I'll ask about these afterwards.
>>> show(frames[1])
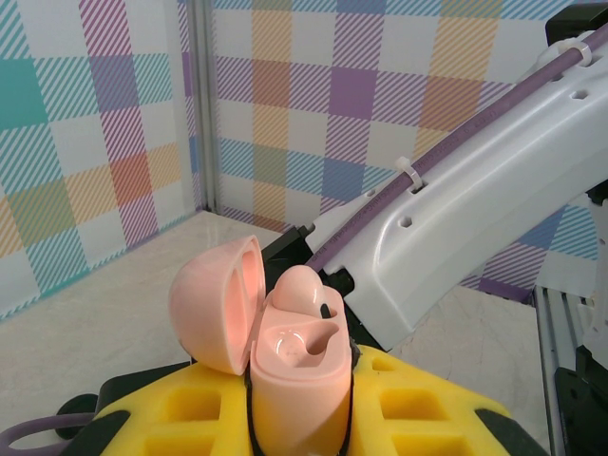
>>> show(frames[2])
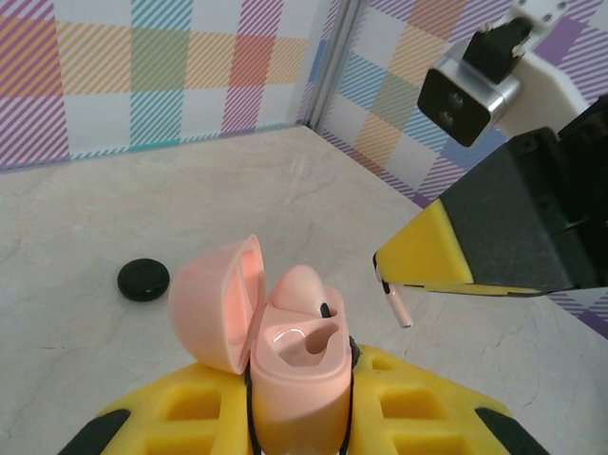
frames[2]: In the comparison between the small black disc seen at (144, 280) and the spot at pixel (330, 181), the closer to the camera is the small black disc seen at (144, 280).
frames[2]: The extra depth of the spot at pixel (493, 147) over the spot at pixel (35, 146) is 16 cm.
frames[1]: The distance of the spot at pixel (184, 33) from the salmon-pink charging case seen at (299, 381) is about 85 cm.
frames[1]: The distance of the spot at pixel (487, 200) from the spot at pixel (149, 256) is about 66 cm.
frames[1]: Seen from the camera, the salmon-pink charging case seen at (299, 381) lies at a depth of 6 cm.
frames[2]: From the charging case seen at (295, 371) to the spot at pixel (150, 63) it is 57 cm.
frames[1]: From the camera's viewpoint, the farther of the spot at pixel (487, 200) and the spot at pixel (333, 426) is the spot at pixel (487, 200).
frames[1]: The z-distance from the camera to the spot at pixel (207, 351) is 7 cm.
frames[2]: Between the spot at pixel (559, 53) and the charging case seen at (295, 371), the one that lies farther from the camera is the spot at pixel (559, 53).
